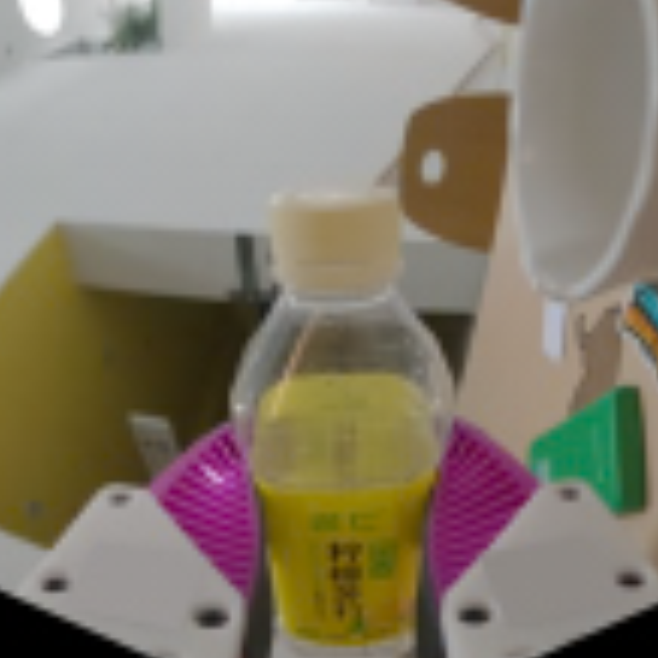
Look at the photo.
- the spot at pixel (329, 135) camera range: 14 feet
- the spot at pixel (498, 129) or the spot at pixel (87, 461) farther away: the spot at pixel (87, 461)
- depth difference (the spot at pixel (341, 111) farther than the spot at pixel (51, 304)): 3 feet
